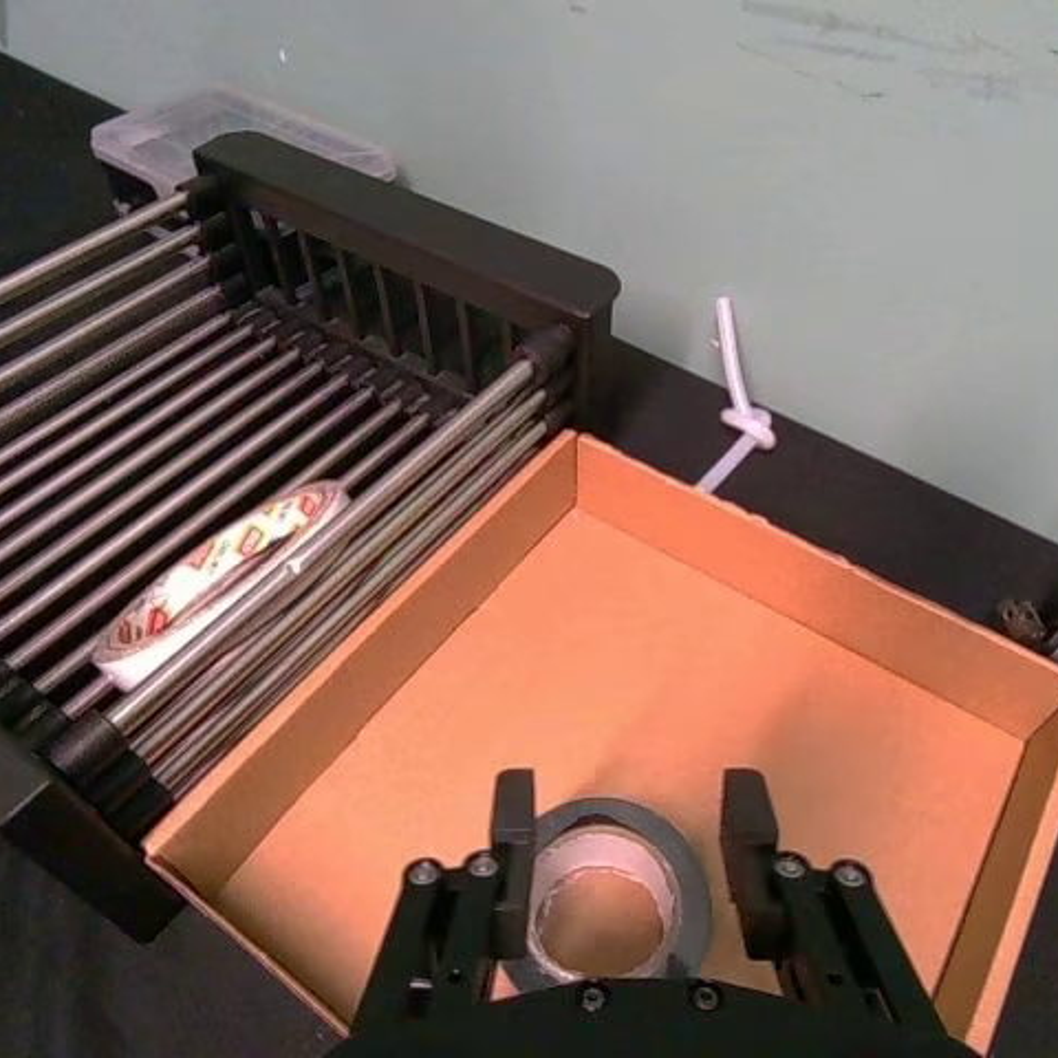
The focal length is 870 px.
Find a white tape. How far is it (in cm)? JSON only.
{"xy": [195, 589], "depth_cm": 30.5}
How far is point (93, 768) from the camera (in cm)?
20.2
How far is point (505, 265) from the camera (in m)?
0.315
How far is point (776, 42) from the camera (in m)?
0.303
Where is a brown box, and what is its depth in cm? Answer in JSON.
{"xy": [618, 633], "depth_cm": 31.7}
